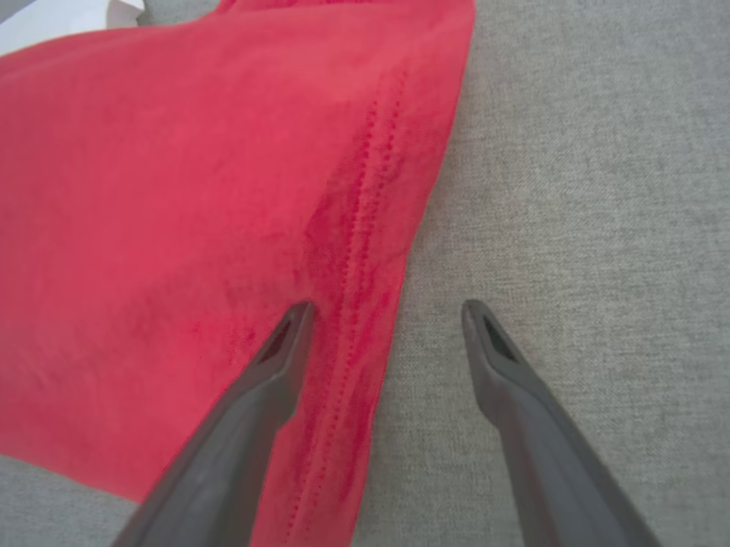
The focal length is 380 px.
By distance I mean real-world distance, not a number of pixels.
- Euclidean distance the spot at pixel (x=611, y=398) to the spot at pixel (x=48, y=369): 7 inches
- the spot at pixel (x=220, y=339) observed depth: 5 inches
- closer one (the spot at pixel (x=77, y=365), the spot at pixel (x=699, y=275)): the spot at pixel (x=699, y=275)
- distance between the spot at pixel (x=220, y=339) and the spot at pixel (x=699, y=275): 6 inches
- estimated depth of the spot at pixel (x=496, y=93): 5 inches
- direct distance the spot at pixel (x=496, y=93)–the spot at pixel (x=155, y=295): 5 inches
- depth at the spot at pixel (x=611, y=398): 4 inches
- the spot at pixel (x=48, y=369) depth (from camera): 5 inches
